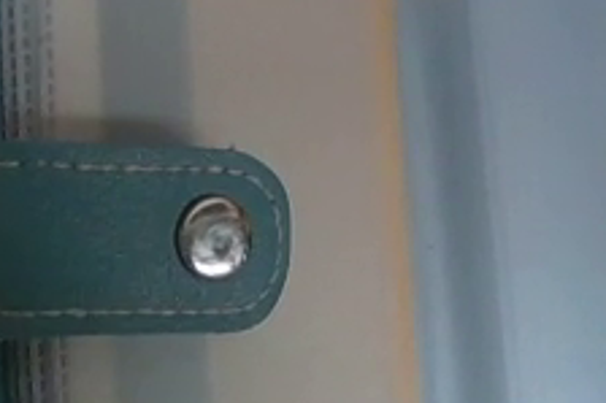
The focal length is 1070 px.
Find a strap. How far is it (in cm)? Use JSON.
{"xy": [79, 271], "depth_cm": 11.8}
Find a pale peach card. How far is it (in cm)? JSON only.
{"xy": [315, 398], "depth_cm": 14.1}
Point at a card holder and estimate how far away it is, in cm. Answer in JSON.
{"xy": [355, 212], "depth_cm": 14.8}
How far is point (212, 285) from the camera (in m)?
0.126
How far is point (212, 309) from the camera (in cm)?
12.6
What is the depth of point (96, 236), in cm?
11.9
